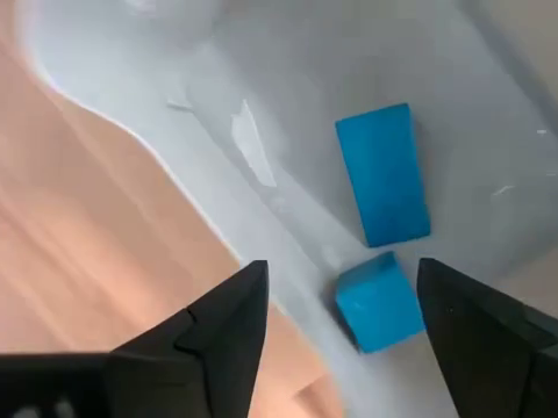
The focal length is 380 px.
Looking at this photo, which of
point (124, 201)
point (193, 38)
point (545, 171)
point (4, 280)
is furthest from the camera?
point (4, 280)

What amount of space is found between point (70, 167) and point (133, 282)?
2.75 inches

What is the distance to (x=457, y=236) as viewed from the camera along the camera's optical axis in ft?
0.560

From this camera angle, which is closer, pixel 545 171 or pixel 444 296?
pixel 444 296

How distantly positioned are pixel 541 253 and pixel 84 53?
0.243 meters

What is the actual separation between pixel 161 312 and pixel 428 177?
0.517ft

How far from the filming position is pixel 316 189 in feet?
0.607

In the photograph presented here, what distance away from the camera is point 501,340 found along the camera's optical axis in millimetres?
63

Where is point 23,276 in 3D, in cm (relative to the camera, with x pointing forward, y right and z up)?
(22.4, -14.4, -3.8)

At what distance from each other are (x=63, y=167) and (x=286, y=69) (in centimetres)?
13.0

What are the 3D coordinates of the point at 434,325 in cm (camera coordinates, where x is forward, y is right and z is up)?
(9.0, 3.9, -2.9)

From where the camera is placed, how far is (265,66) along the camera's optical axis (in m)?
0.181

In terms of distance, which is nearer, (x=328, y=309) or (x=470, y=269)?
(x=470, y=269)

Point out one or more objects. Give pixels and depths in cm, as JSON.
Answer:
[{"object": "blue bar", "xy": [384, 174], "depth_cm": 15.5}, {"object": "blue cube", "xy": [378, 307], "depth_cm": 15.2}]

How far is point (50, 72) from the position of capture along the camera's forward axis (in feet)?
0.668

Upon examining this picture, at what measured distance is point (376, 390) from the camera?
196mm

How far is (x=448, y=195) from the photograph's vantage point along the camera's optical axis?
0.556 feet

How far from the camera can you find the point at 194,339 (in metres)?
0.064
